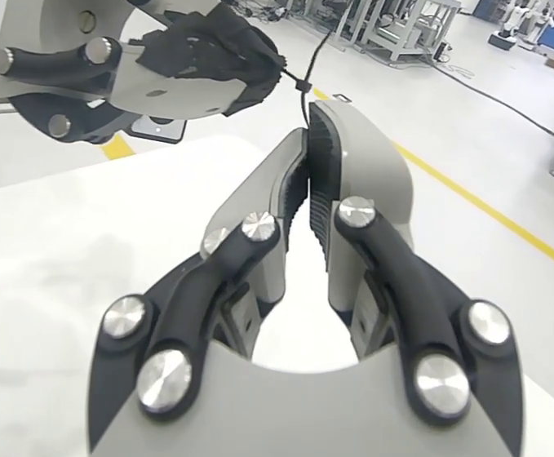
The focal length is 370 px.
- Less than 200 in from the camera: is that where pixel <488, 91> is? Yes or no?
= yes
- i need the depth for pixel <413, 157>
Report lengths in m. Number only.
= 2.218
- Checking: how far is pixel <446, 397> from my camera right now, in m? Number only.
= 0.060
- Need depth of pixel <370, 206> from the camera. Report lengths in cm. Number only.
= 8.8
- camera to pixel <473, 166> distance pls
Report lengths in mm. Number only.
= 2378
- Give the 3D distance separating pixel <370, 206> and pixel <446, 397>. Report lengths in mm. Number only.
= 41
